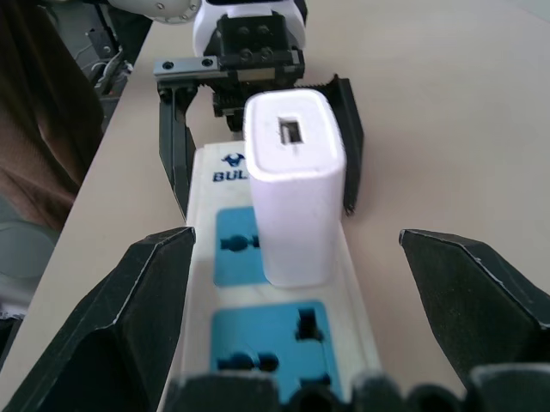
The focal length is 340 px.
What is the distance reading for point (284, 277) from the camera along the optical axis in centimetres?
9.3

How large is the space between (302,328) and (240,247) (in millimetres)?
32

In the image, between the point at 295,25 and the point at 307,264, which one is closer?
the point at 307,264

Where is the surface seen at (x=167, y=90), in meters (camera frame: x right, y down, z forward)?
(-0.045, -0.050, 0.148)

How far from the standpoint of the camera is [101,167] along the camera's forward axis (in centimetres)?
18.1

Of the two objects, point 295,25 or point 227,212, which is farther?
point 295,25

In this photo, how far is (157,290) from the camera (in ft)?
0.232

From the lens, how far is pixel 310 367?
0.269 ft

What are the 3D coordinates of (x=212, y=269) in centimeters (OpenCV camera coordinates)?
(-1.7, 1.9, 9.9)

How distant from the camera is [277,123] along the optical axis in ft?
0.273

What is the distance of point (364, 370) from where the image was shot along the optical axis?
0.082 m

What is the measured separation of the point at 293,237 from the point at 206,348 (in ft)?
0.118

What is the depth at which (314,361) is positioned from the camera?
8.3 centimetres

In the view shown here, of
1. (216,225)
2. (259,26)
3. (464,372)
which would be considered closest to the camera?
(464,372)

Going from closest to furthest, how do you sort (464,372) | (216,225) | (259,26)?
1. (464,372)
2. (216,225)
3. (259,26)

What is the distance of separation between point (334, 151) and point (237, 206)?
0.050 meters

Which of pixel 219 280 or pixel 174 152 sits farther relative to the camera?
pixel 174 152

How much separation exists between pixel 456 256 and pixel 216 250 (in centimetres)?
6.4

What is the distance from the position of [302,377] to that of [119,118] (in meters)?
0.195

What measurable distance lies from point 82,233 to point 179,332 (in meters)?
0.090

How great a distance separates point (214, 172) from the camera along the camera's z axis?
5.15 inches

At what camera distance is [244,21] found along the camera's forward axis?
0.531ft

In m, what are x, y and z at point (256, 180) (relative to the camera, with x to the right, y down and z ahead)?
(-0.003, -0.005, 0.073)
